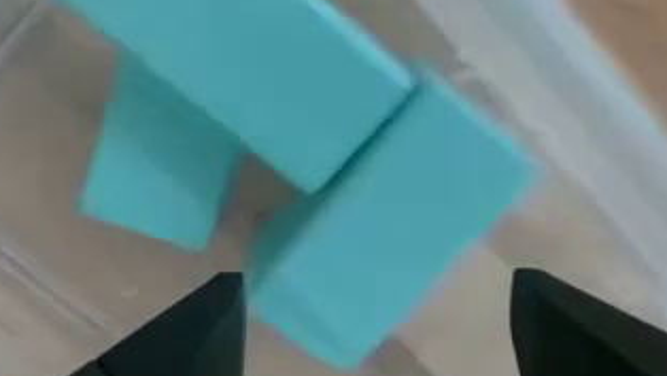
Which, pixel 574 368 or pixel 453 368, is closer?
pixel 574 368

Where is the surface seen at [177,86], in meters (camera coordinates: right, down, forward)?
(-0.029, -0.019, 0.128)

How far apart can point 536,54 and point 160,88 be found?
0.282 feet

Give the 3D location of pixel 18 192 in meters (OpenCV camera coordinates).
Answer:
(-0.080, 0.001, 0.172)

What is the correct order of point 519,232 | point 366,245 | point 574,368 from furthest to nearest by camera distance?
1. point 519,232
2. point 366,245
3. point 574,368

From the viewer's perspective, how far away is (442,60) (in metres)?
0.161

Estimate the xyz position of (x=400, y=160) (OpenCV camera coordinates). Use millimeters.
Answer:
(13, -5, 135)

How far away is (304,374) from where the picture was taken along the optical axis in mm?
198

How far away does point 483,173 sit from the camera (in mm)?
137

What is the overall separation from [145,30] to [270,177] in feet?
0.191

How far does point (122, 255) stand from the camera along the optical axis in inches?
7.12

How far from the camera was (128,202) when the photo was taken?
0.496 ft

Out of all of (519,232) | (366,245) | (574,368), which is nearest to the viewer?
(574,368)

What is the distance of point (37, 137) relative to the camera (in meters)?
0.167

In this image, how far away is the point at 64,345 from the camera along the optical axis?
0.629 feet

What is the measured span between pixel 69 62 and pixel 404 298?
94 millimetres

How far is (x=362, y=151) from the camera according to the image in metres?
0.134

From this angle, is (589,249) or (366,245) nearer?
(366,245)

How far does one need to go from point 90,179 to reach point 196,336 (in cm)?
8.0

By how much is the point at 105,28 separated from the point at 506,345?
0.138m

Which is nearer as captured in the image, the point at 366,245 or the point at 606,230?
the point at 366,245

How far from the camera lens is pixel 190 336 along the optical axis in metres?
0.080

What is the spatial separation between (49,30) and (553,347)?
0.419ft
